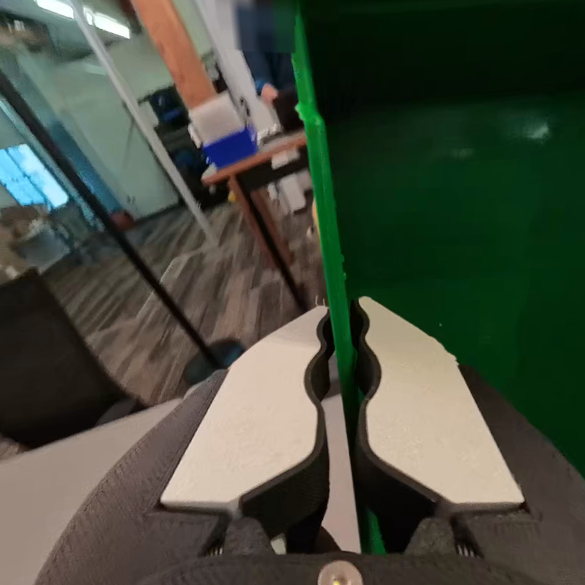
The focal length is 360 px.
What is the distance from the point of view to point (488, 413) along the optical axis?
7.2 cm

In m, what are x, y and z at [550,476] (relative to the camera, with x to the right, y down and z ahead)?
(0.048, 0.034, 0.057)

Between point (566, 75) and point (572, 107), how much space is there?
0.022 meters

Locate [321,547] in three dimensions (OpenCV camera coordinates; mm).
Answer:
(34, 295, 379)

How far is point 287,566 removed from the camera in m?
0.047

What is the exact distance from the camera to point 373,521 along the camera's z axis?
0.122m

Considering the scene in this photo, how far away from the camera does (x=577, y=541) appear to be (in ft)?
0.154

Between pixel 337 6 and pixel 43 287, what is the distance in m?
1.206

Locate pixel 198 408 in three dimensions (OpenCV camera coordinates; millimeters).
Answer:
(-21, 27, 83)

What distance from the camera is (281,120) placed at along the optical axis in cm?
185.0

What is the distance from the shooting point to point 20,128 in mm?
3665

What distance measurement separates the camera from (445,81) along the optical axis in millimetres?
157

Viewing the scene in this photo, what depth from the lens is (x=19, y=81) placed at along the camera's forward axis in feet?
12.311

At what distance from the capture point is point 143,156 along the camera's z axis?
5.136m
